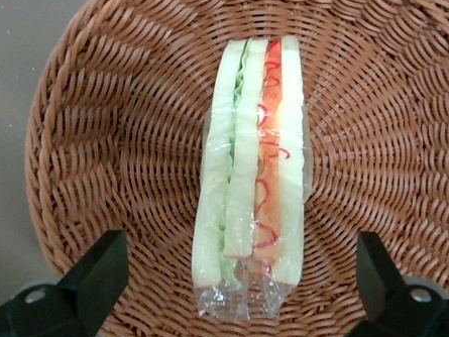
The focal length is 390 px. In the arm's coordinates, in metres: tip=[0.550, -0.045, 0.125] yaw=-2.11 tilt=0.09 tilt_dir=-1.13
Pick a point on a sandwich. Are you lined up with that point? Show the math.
Sandwich: at (251, 180)
Where the gripper would land: (245, 234)
Gap right in the image ≈ 0.003 m
Gap up in the image ≈ 0.019 m
Image right, in the arm's axes = (cos(yaw), sin(yaw)) = (cos(-2.11), sin(-2.11)) = (-0.513, -0.858)
Image up, in the arm's axes = (-sin(yaw), cos(yaw)) = (0.858, -0.513)
Move = gap right × image right + gap up × image up = 0.003 × (-0.513, -0.858) + 0.019 × (0.858, -0.513) = (0.015, -0.012) m
Target = tip + move = (0.550, -0.045) + (0.015, -0.012) = (0.565, -0.057) m
Distance to move = √(0.015² + (-0.012)²) = 0.019 m
Lined up (within 0.02 m)? 0.019 < 0.02, so yes
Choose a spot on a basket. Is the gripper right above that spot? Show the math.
Basket: at (403, 119)
Where the gripper would land: (245, 234)
Gap right in the image ≈ 0.111 m
Gap up in the image ≈ 0.037 m
Image right, in the arm's axes = (cos(yaw), sin(yaw)) = (cos(-2.11), sin(-2.11)) = (-0.513, -0.858)
Image up, in the arm's axes = (-sin(yaw), cos(yaw)) = (0.858, -0.513)
Move = gap right × image right + gap up × image up = 0.111 × (-0.513, -0.858) + 0.037 × (0.858, -0.513) = (-0.025, -0.114) m
Target = tip + move = (0.550, -0.045) + (-0.025, -0.114) = (0.525, -0.159) m
Distance to move = √((-0.025)² + (-0.114)²) = 0.117 m
Lined up (within 0.02 m)? 0.117 ≥ 0.02, so no
